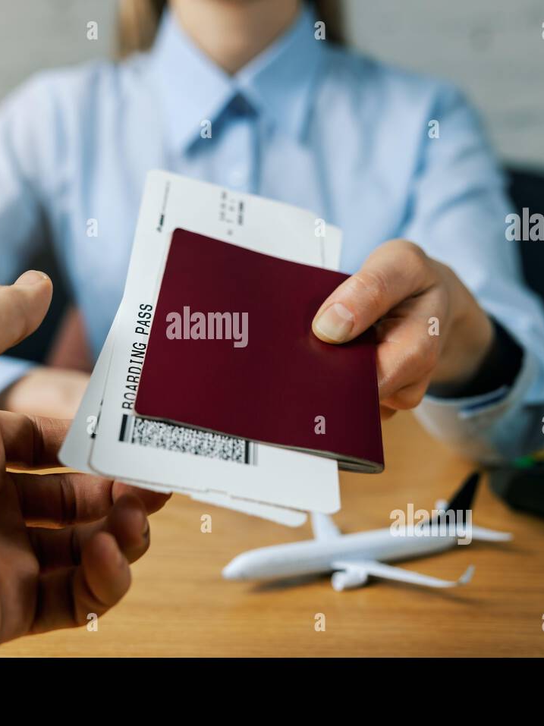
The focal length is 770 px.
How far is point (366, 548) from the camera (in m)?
0.483
